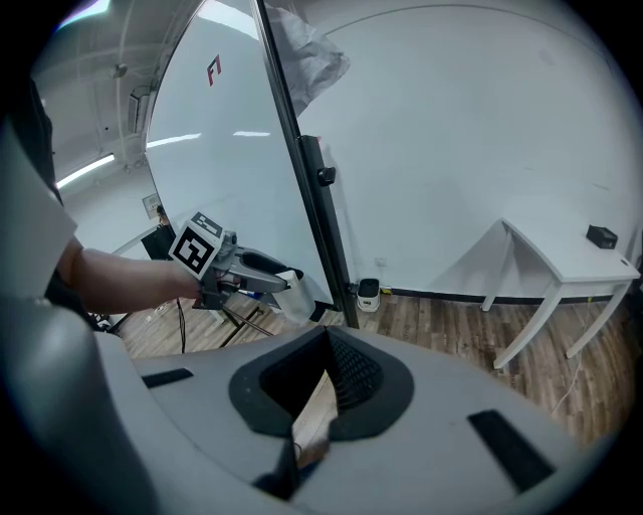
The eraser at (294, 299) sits 29.7 centimeters from the camera.
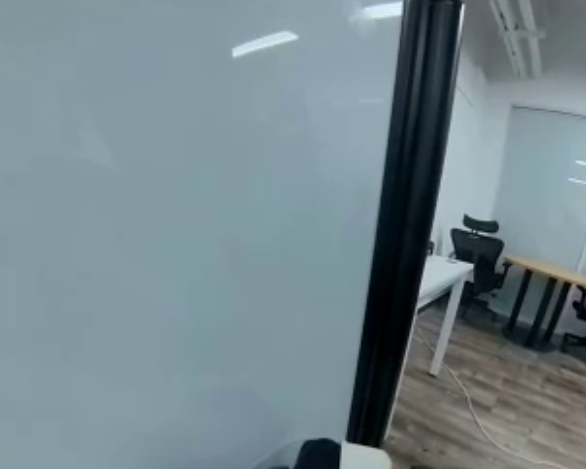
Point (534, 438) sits 97.6 centimeters from the camera.
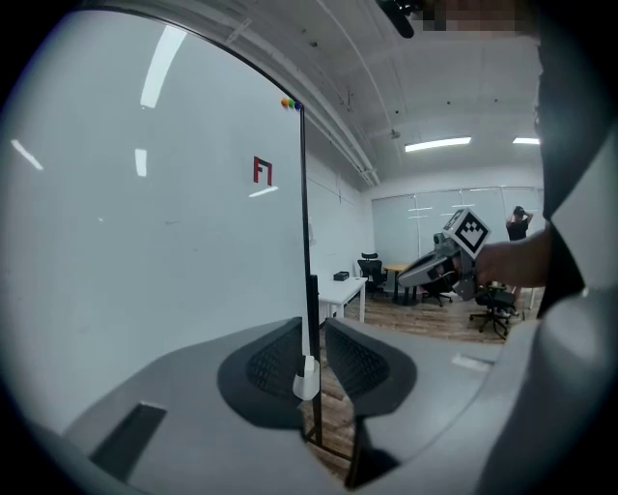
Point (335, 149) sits 260.0 centimeters from the camera.
